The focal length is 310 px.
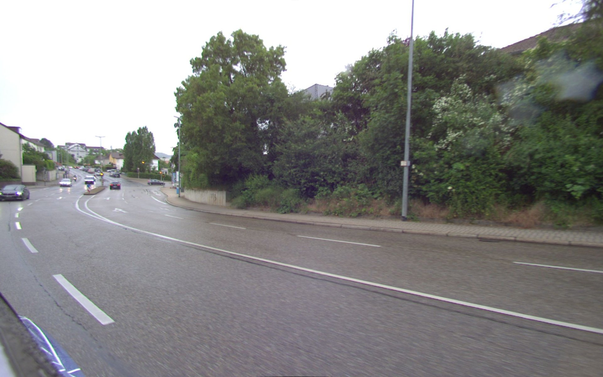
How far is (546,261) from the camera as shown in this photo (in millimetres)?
9960

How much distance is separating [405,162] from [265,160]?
441 inches

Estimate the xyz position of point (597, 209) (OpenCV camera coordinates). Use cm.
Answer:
(909, 66, 948)

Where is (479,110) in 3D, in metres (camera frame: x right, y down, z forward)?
(7.50, -3.07, 12.86)

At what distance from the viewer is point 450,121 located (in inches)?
496

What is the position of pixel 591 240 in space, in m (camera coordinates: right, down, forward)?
(7.77, 1.35, 8.26)

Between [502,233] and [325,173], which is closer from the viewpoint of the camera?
[502,233]

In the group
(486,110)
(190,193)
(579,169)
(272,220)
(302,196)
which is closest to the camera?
(579,169)

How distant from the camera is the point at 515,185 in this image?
11.1 metres

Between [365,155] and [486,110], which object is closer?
[486,110]

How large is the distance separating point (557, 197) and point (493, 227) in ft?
6.81

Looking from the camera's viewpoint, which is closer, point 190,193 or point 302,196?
point 302,196

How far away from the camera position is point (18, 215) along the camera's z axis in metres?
18.5

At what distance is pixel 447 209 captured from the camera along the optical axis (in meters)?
12.3

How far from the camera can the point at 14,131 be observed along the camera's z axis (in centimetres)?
6025

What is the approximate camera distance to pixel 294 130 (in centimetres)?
1738

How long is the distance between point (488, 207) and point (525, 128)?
4.46 m

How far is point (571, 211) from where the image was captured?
976 cm

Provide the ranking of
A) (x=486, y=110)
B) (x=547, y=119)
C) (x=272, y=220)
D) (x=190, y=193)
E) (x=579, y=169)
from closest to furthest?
1. (x=579, y=169)
2. (x=547, y=119)
3. (x=486, y=110)
4. (x=272, y=220)
5. (x=190, y=193)

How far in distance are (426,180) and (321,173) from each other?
577 cm

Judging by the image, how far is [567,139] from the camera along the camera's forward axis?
33.1 feet

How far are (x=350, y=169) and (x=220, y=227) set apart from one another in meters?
7.48

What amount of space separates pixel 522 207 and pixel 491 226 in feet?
4.65
